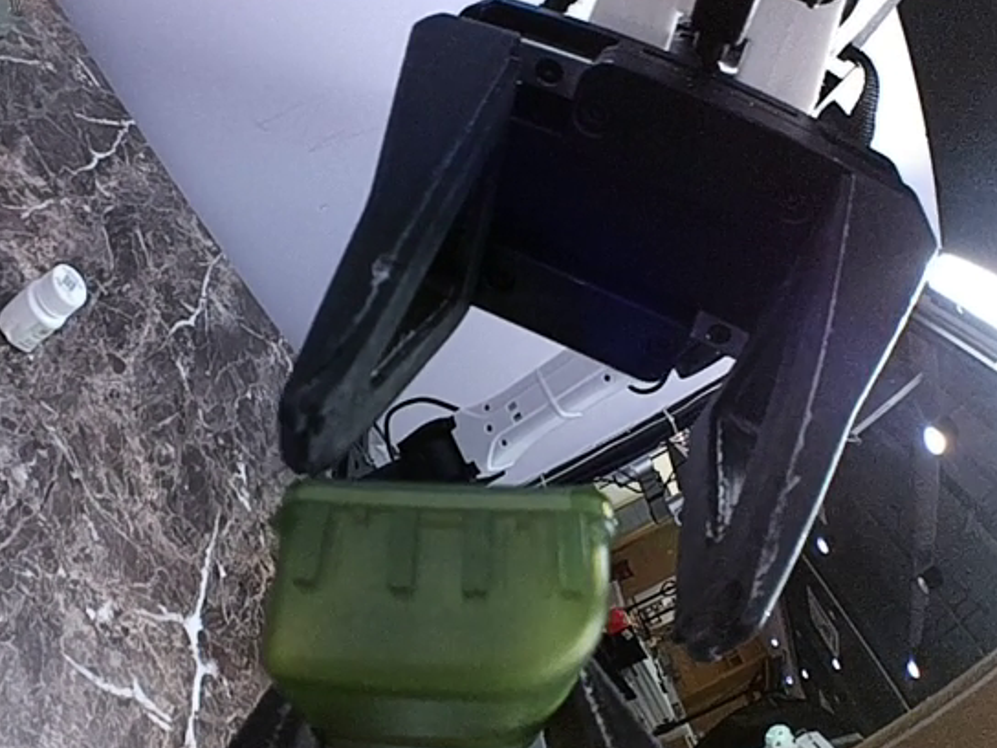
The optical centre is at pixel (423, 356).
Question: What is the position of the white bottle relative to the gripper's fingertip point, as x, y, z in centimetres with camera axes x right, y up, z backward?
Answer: (-20.2, 8.0, -19.6)

